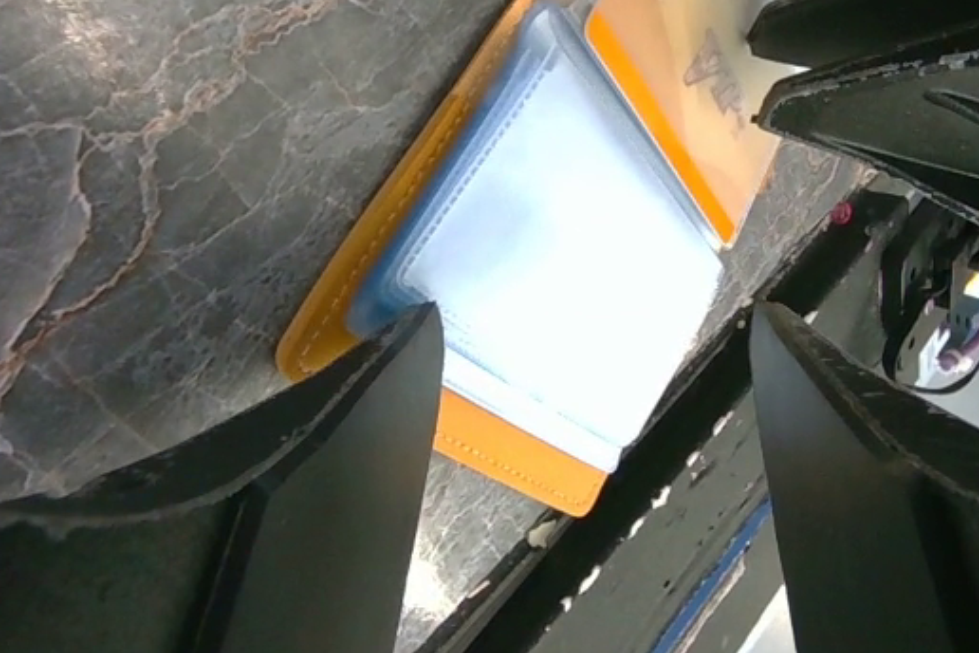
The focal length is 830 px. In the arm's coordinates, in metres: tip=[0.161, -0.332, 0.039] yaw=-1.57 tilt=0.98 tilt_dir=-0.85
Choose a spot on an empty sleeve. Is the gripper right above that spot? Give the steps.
Empty sleeve: at (551, 259)
Where the gripper would land: (511, 293)
Gap right in the image ≈ 0.011 m
Gap up in the image ≈ 0.004 m
Image right, in the arm's axes = (cos(yaw), sin(yaw)) = (cos(-1.57), sin(-1.57)) = (0.001, -1.000)
Image up, in the arm's axes = (-sin(yaw), cos(yaw)) = (1.000, 0.001)
Move = gap right × image right + gap up × image up = 0.011 × (0.001, -1.000) + 0.004 × (1.000, 0.001) = (0.004, -0.011) m
Target = tip + move = (0.161, -0.332) + (0.004, -0.011) = (0.165, -0.343) m
Length of the move = √(0.004² + (-0.011)²) = 0.012 m
Lined up (within 0.02 m)? 0.012 < 0.02, so yes
